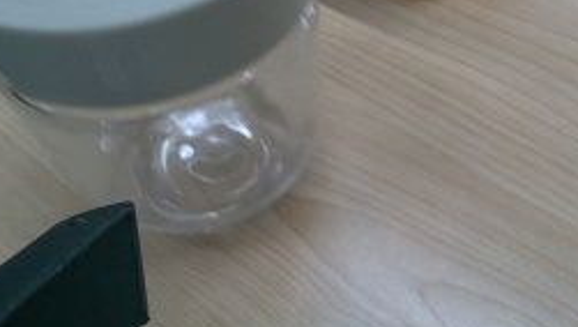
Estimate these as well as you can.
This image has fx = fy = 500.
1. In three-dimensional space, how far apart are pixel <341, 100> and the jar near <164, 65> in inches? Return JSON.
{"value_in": 4.2}
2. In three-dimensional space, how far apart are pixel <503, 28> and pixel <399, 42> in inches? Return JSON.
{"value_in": 1.8}
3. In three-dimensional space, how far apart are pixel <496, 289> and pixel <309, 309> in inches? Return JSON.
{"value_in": 2.2}
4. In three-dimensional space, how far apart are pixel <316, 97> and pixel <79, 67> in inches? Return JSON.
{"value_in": 4.3}
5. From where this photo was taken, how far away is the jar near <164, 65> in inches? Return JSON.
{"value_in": 3.7}
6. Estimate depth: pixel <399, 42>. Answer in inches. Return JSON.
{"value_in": 8.1}
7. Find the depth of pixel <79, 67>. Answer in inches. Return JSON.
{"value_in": 3.7}
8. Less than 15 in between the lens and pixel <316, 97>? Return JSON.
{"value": true}
